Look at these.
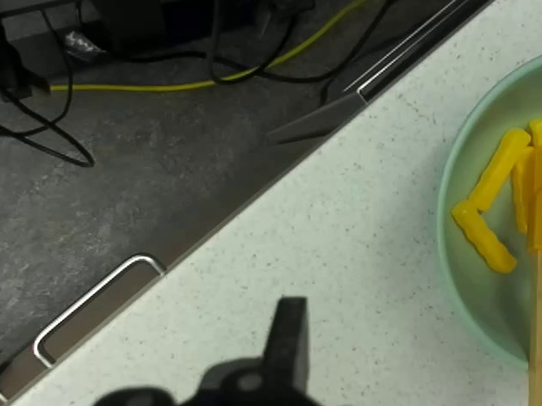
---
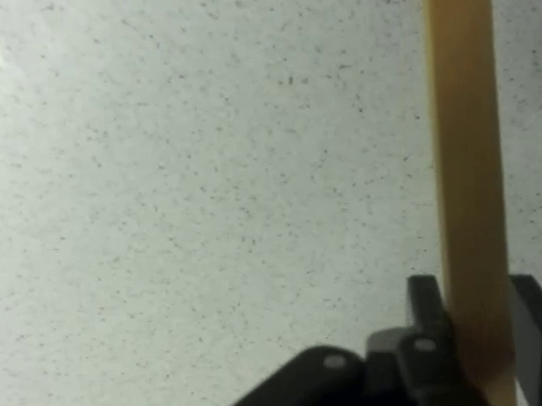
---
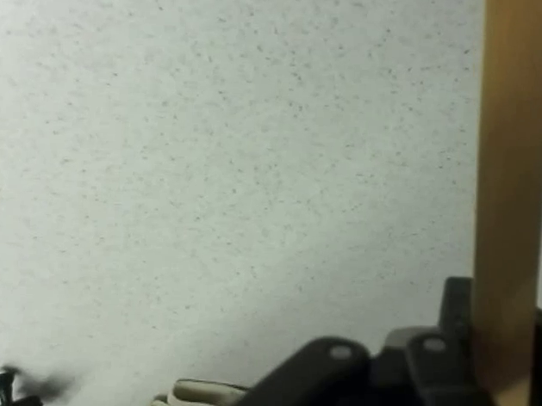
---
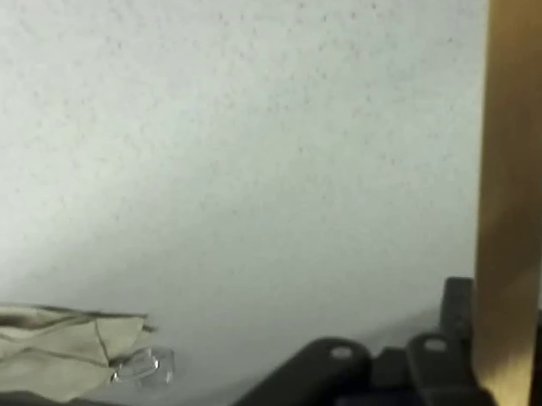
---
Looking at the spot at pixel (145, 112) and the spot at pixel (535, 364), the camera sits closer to the spot at pixel (535, 364).
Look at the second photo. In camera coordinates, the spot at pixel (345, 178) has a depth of 1 ft.
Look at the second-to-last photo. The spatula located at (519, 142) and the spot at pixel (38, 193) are 1 ft apart.
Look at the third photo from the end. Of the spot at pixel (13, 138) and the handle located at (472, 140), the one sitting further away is the spot at pixel (13, 138).
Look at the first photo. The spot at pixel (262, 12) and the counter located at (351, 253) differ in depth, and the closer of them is the counter located at (351, 253).
